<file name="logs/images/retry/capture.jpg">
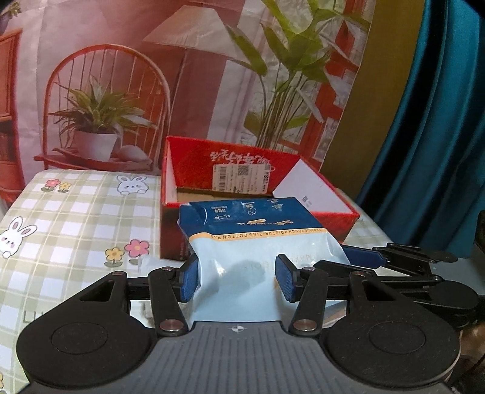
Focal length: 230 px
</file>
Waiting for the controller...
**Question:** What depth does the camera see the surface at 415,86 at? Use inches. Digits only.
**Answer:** 21.7

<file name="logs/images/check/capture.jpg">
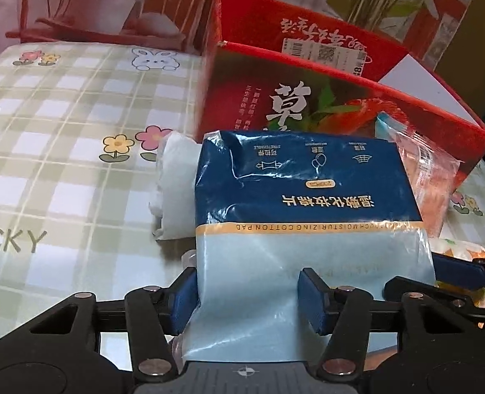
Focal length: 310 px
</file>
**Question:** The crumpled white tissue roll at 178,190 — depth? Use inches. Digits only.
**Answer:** 7.2

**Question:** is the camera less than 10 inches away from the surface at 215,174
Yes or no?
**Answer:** yes

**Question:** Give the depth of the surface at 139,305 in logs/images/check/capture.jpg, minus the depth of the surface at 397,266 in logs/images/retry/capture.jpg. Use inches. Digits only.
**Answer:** -3.3

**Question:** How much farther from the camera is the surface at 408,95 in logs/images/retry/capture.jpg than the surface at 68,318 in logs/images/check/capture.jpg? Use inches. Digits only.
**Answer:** 20.0

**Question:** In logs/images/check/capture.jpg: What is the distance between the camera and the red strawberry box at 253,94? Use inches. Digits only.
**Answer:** 8.3

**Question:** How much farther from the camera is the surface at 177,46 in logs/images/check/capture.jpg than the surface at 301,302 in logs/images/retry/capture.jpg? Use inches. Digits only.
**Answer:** 19.3

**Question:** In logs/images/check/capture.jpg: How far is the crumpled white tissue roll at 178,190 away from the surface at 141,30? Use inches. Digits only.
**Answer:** 19.8

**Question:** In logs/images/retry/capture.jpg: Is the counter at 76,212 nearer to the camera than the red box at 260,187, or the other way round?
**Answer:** counter

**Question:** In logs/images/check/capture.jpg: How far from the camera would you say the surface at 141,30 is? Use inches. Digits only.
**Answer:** 20.7

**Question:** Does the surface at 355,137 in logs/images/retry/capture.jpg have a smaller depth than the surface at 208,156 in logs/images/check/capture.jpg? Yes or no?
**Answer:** no

